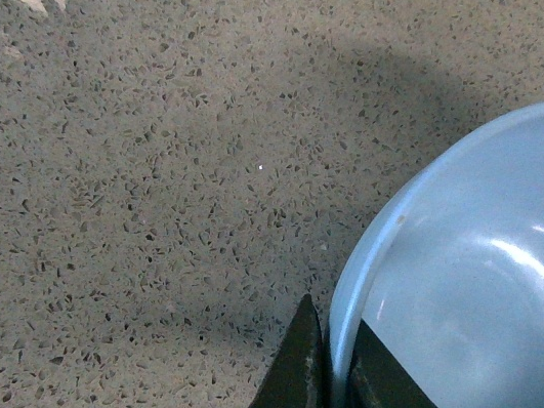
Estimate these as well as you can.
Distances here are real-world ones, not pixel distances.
1. Say how far the spot at (50, 370) is from the spot at (276, 24). No need to be exact.
14 centimetres
2. Does the camera see the spot at (359, 1) at a greater distance than the spot at (51, 250)? (Y/N)
Y
3. Relative to the camera, is the spot at (111, 24) farther off than the spot at (346, 376)? (Y/N)
Y
4. closest to cam between the spot at (54, 349) and the spot at (276, 24)?
the spot at (54, 349)
5. I'm wondering how far the spot at (359, 1) is from the spot at (54, 349). No need to be exact.
17 centimetres
6. Judging from the image, how far is the spot at (51, 250) from the spot at (346, 376)? No need to be exact.
10 centimetres
